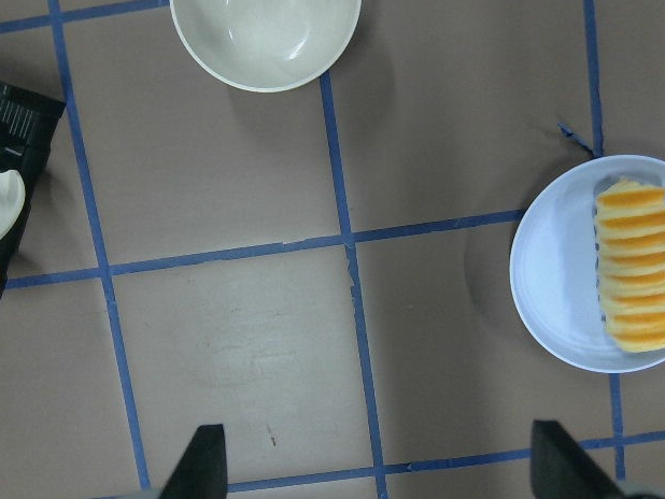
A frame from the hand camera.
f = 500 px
The distance between the lens and the surface at x=6, y=286 is 49.3 cm.
Between the surface at x=589, y=472 and the surface at x=59, y=224, the nearer to the camera turns out to be the surface at x=589, y=472.
Taking depth into account, the surface at x=68, y=445 and the surface at x=186, y=86 are 38.1 cm apart.
The photo places the surface at x=316, y=361 at a depth of 49.4 cm.
The range from the camera to the surface at x=340, y=393 is 49.7 cm.
The camera is separated from the surface at x=68, y=445 by 51.0 cm.
The straight-line distance between the surface at x=6, y=286 and the surface at x=589, y=472 is 53.7 cm.
The distance from the camera to the surface at x=186, y=86 is 46.7 cm.
